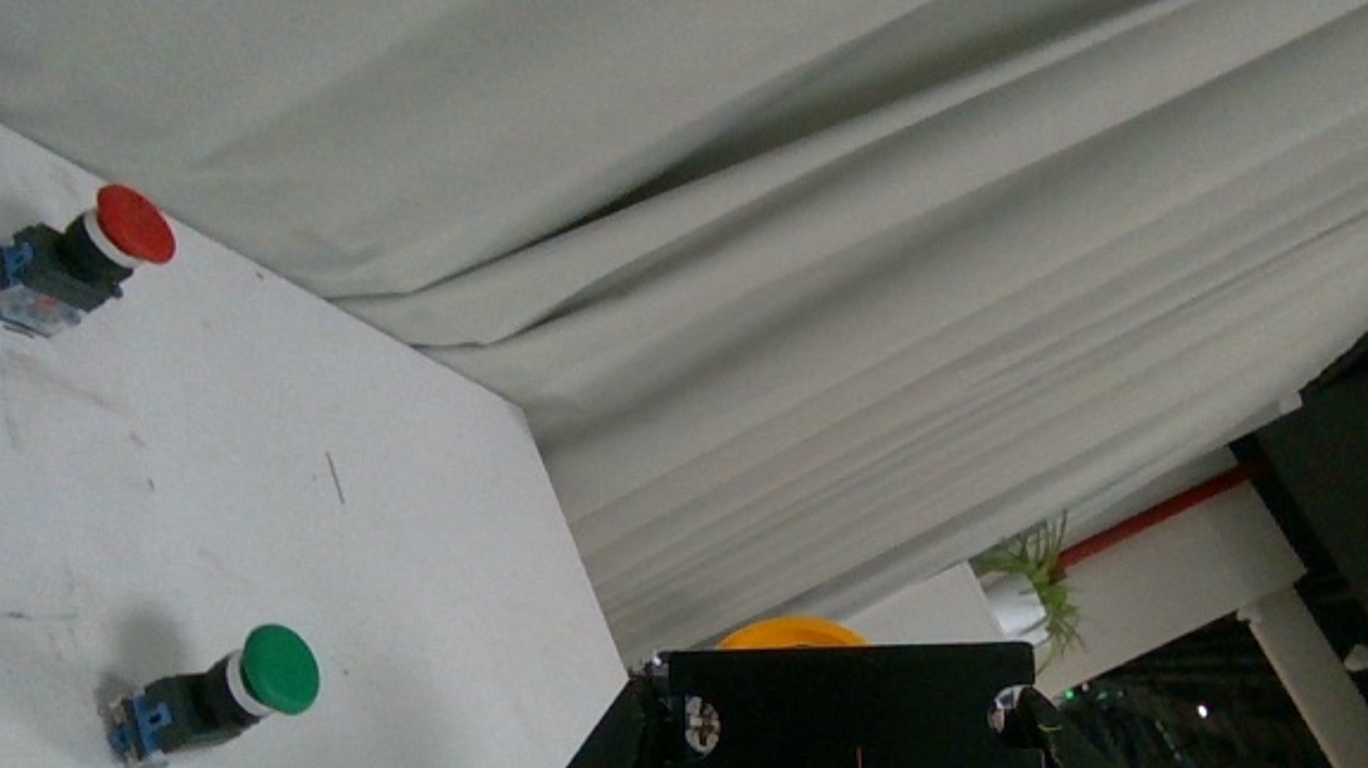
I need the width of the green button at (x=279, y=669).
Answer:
It's about 29mm across.
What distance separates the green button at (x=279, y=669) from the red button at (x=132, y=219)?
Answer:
The distance is about 213mm.
